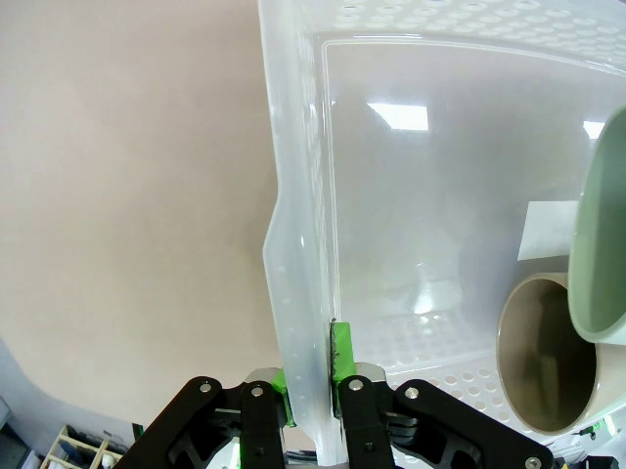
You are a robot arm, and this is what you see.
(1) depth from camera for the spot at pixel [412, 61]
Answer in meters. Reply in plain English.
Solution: In camera coordinates, the spot at pixel [412, 61] has a depth of 0.147 meters.
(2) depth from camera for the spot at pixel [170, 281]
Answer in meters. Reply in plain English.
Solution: In camera coordinates, the spot at pixel [170, 281] has a depth of 0.222 meters.
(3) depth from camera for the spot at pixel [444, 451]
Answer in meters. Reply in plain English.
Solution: In camera coordinates, the spot at pixel [444, 451] has a depth of 0.082 meters.
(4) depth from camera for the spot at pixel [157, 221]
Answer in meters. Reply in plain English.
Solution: In camera coordinates, the spot at pixel [157, 221] has a depth of 0.202 meters.
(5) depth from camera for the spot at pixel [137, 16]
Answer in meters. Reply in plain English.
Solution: In camera coordinates, the spot at pixel [137, 16] has a depth of 0.144 meters.
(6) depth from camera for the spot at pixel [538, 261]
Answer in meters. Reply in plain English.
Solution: In camera coordinates, the spot at pixel [538, 261] has a depth of 0.196 meters.
